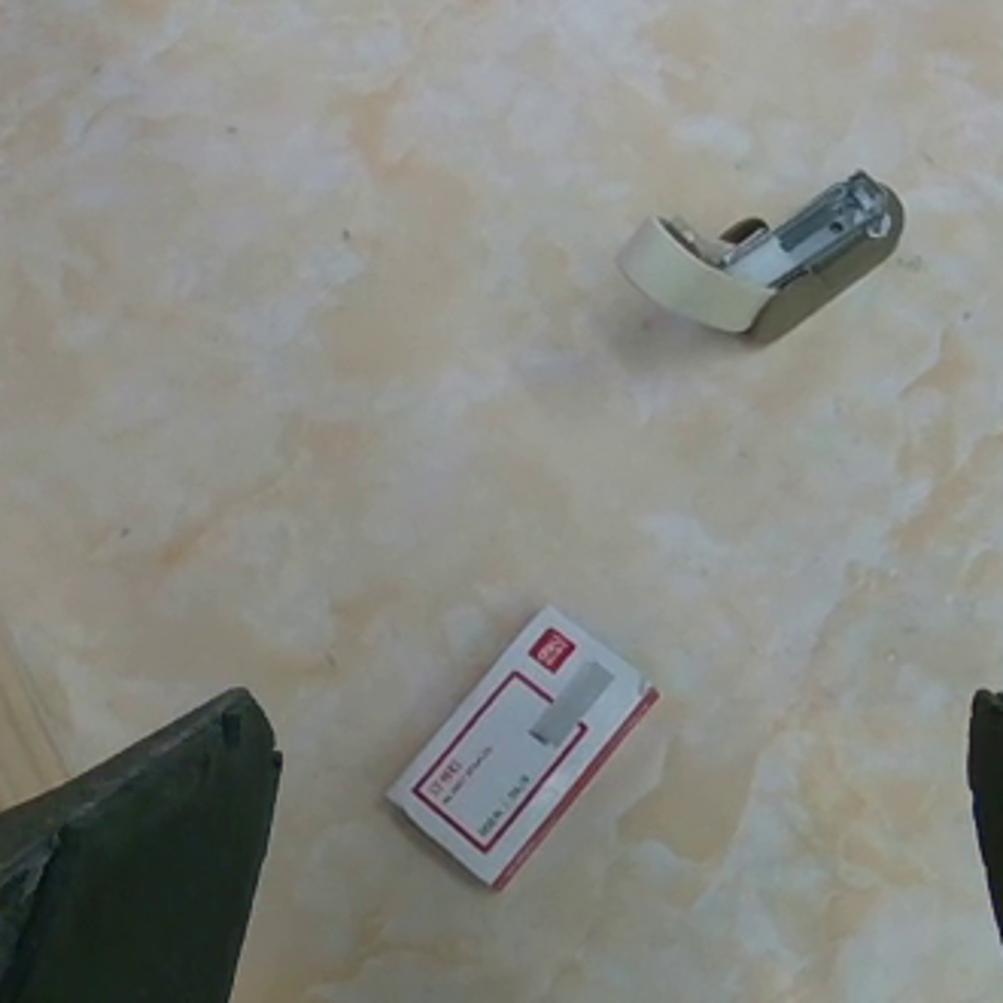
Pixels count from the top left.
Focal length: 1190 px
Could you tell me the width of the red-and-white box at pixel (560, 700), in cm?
3.9
